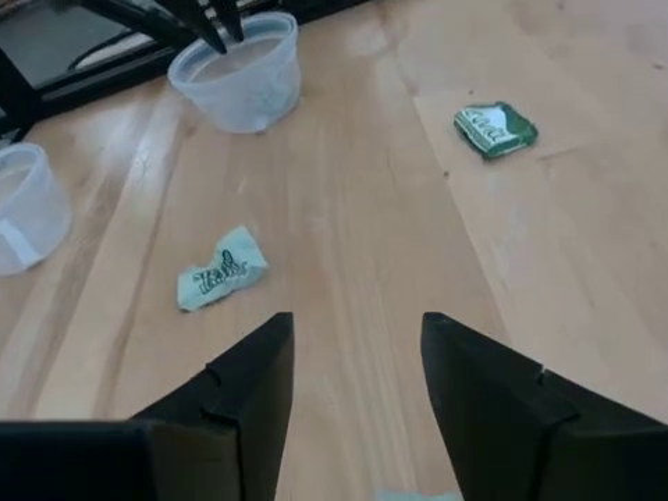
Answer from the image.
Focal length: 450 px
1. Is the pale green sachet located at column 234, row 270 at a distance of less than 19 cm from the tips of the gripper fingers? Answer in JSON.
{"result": true}
